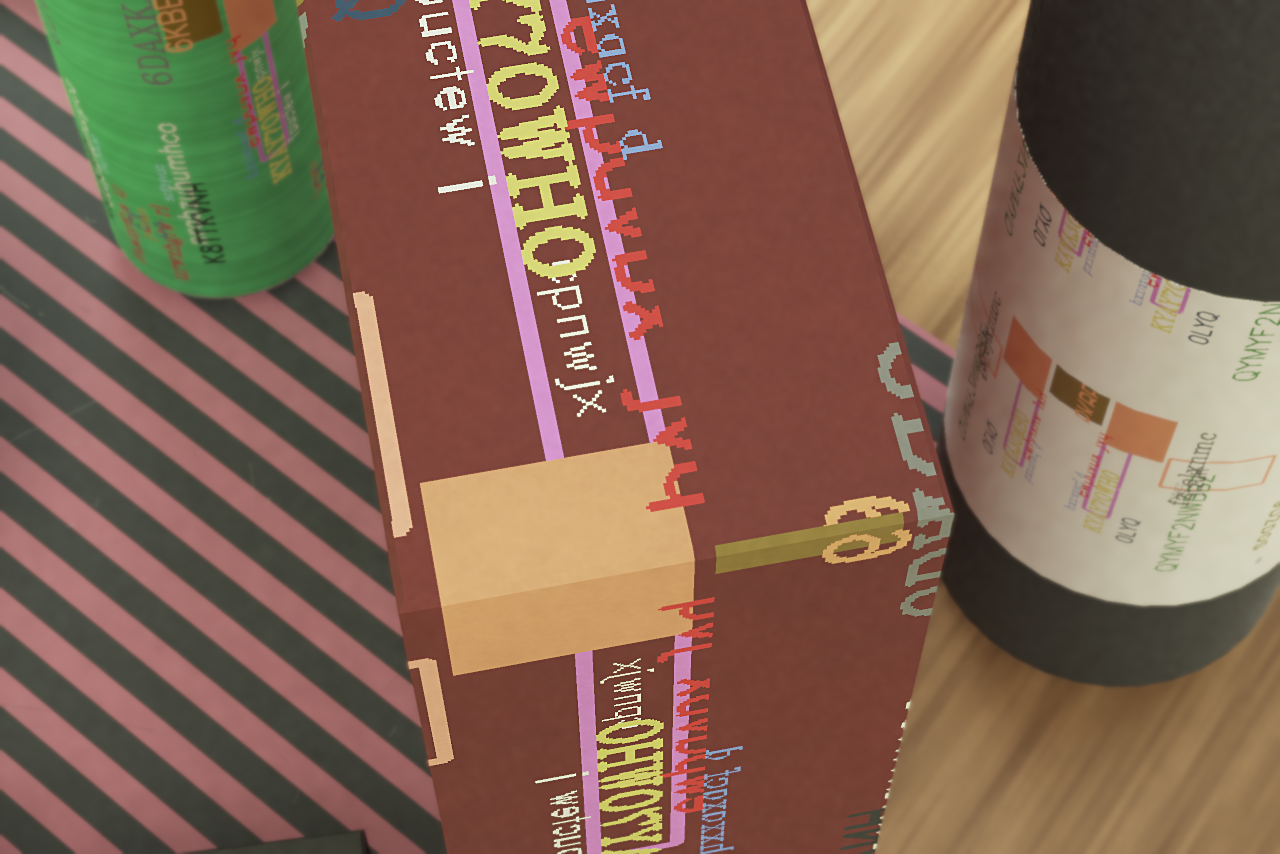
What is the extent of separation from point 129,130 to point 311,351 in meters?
0.073

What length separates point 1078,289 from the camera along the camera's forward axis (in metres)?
0.407

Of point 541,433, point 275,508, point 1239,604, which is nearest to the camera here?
point 541,433

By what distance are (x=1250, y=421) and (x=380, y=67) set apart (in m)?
0.209

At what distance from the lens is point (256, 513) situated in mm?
539

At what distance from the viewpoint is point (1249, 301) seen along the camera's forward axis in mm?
388

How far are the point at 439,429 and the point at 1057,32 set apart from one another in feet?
0.550

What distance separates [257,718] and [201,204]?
10.7 cm

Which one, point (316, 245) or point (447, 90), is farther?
point (316, 245)

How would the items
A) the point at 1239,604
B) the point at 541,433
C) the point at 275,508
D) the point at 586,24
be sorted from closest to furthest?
the point at 541,433
the point at 586,24
the point at 1239,604
the point at 275,508

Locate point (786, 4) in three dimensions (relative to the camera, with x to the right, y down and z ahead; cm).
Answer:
(1.5, -4.4, 26.3)

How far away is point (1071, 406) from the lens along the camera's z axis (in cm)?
43.4

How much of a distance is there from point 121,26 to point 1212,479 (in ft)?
0.712

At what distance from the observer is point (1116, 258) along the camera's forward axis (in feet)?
1.288

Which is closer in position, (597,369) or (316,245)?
(597,369)

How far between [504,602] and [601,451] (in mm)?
17

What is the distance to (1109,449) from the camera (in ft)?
1.435

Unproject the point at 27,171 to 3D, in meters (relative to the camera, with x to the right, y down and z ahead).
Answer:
(-0.141, -0.059, 0.581)

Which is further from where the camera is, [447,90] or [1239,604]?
[1239,604]

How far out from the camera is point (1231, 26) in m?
0.347

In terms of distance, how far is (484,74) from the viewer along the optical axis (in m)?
0.259

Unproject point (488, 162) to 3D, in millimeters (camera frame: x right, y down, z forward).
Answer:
(-15, -26, 253)

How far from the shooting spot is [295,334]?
0.560 m
